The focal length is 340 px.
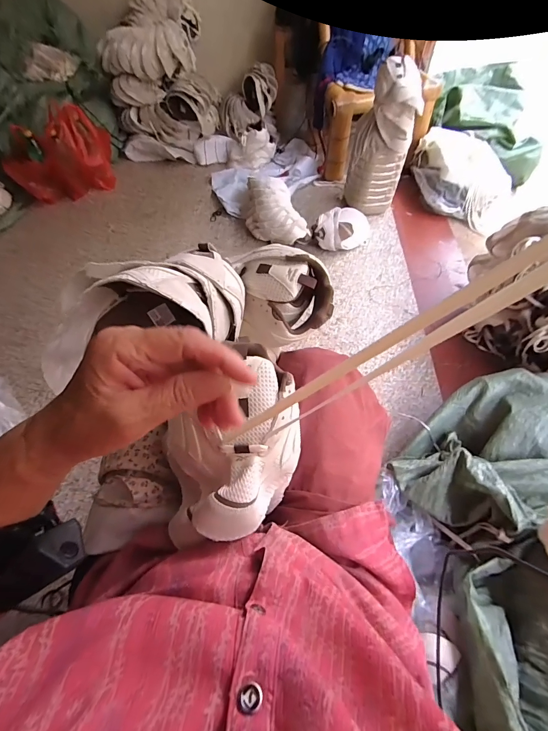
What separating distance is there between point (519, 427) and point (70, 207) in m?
1.720

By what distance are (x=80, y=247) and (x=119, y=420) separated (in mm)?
1358

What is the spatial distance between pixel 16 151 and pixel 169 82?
0.734m

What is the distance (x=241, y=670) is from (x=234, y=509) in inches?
5.38

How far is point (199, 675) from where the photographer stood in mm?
191

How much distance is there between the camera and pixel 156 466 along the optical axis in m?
0.419

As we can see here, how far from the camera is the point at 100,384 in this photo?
0.616ft

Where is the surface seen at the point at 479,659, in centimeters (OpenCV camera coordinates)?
(30.2, 43.2, 49.8)

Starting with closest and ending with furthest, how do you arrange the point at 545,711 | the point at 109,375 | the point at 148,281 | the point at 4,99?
the point at 109,375 → the point at 148,281 → the point at 545,711 → the point at 4,99

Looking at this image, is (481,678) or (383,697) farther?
(481,678)

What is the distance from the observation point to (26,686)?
190 mm

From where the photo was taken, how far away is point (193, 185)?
1521mm

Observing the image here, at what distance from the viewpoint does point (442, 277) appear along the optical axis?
1250 millimetres

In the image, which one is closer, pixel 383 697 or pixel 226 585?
pixel 383 697

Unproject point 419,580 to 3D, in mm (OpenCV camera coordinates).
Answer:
(276, 408, 643)

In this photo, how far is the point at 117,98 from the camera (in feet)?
5.098

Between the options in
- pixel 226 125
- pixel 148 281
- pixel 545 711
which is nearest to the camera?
pixel 148 281

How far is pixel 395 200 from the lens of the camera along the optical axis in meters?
1.484

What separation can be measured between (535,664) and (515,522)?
19.8 cm

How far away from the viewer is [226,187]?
4.858 feet

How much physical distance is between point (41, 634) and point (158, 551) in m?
0.151

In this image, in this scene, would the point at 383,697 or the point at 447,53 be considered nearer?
the point at 383,697

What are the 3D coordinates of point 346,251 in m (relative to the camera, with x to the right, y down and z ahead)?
(0.277, -0.433, 1.289)
